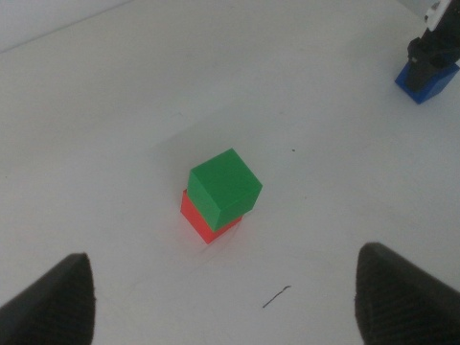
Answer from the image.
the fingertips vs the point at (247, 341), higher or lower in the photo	higher
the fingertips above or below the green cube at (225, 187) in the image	below
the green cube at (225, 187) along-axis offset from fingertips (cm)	28.0
